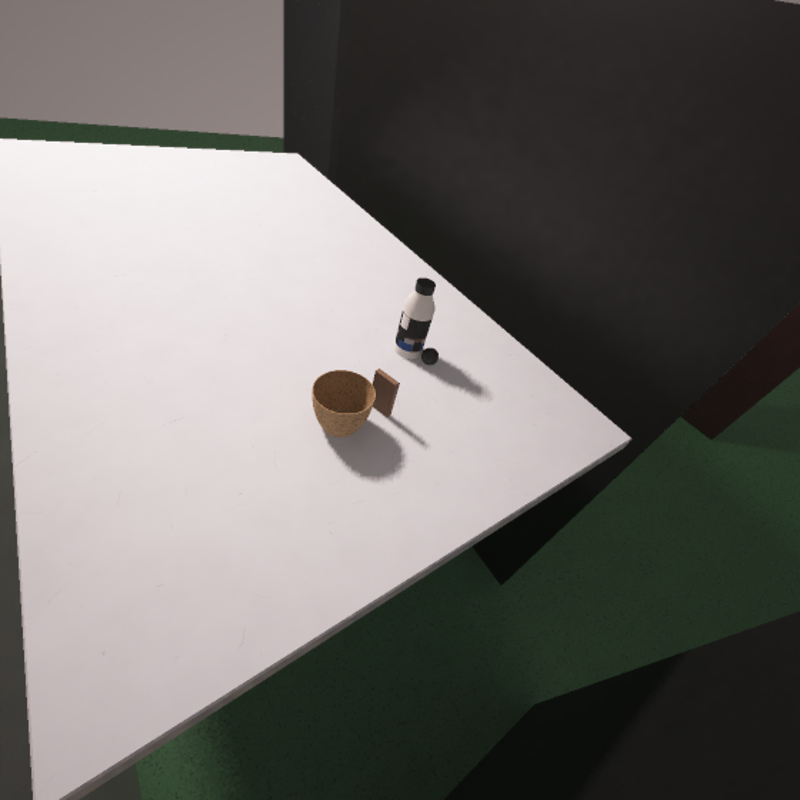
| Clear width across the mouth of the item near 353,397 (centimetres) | 8 cm |
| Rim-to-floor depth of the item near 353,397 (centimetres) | 6 cm |
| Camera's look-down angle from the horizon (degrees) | 44° |
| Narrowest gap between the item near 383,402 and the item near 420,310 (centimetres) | 12 cm |
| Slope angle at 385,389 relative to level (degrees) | 89° |
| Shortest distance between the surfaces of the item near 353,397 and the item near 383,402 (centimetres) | 2 cm |
